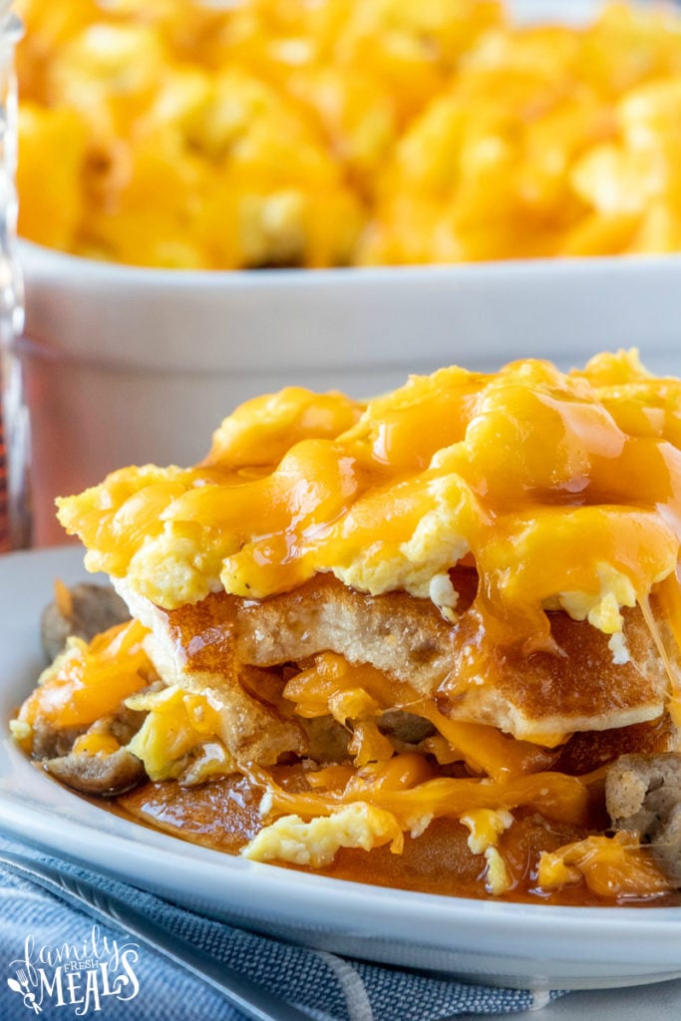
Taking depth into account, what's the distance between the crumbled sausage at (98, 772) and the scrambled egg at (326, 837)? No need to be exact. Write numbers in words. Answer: two inches
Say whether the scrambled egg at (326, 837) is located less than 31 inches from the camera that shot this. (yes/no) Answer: yes
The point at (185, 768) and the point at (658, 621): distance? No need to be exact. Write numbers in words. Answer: four inches
